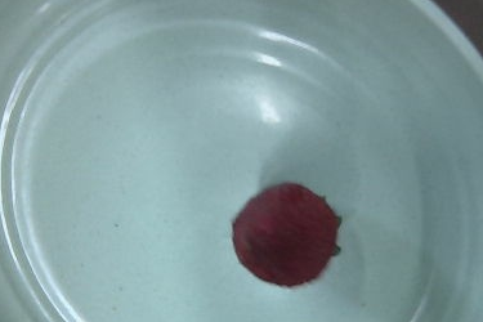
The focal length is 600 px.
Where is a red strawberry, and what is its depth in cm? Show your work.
Position in the image: (285, 231)
Opposite edges: (255, 275), (316, 195)
Size in pixels = √((316 - 255)² + (275 - 195)²) = 101 px
True size ≈ 3.1 cm
Depth = focal length · true size / size in pixels = 600 · 3.1 / 101 = 18.4 cm
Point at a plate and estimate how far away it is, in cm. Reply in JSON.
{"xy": [135, 72], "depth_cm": 17.9}
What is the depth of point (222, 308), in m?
0.21
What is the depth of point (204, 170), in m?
0.19
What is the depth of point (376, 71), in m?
0.16
